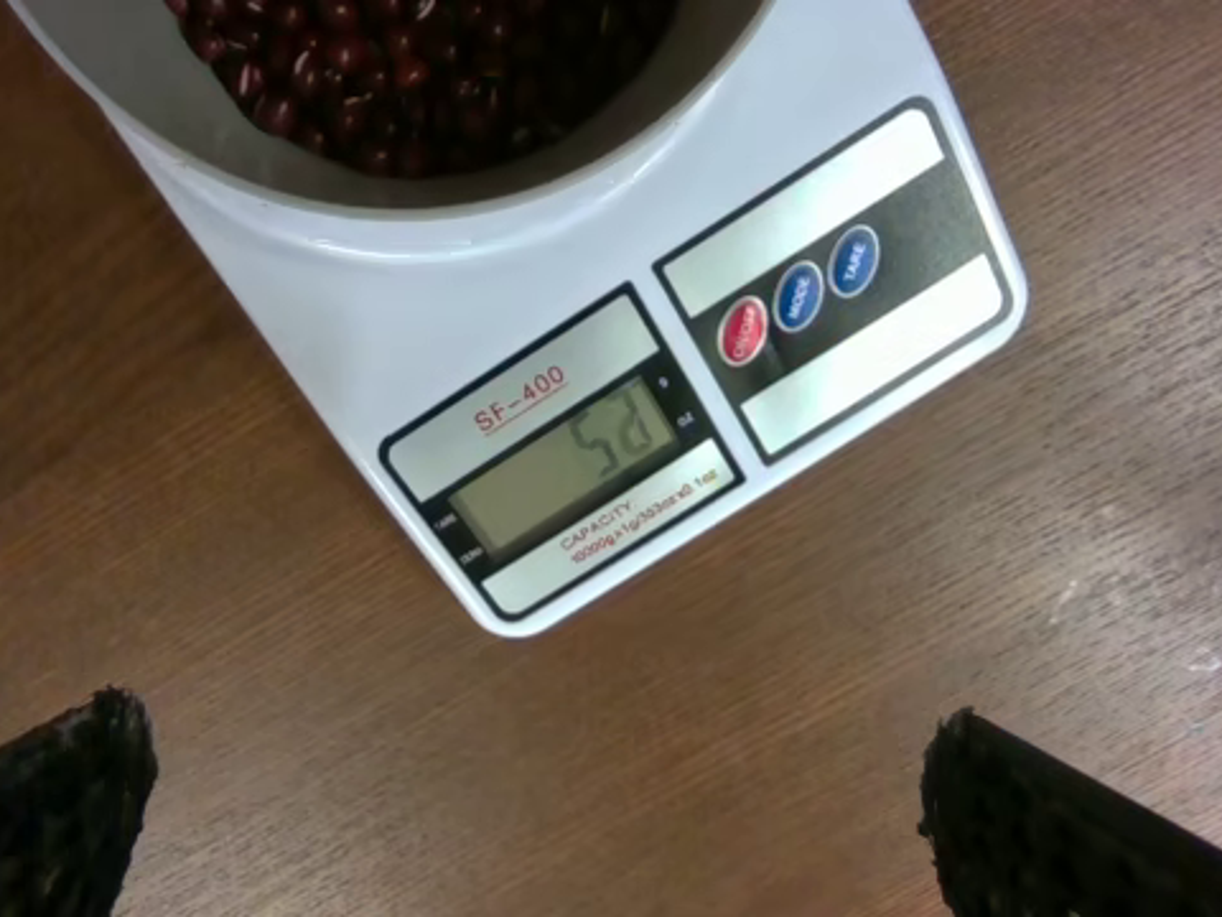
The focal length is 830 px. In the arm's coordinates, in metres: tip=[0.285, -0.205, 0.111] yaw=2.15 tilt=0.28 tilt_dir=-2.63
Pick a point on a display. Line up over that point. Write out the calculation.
Display: pixel (594, 472)
Going straight down, the gripper lands at: (541, 527)
Gap right in the picture ≈ 0.012 m
Gap up in the picture ≈ 0.013 m
Picture right, in the arm's axes = (cos(yaw), sin(yaw)) = (cos(2.15), sin(2.15)) = (-0.547, 0.837)
Picture up, in the arm's axes = (-sin(yaw), cos(yaw)) = (-0.837, -0.547)
Move = gap right × picture right + gap up × picture up = 0.012 × (-0.547, 0.837) + 0.013 × (-0.837, -0.547) = (-0.017, 0.003) m
New position = tip + move = (0.285, -0.205) + (-0.017, 0.003) = (0.268, -0.202) m
Distance to move = √((-0.017)² + 0.003²) = 0.017 m
Already lined up (within 0.02 m)? 0.017 < 0.02, so yes
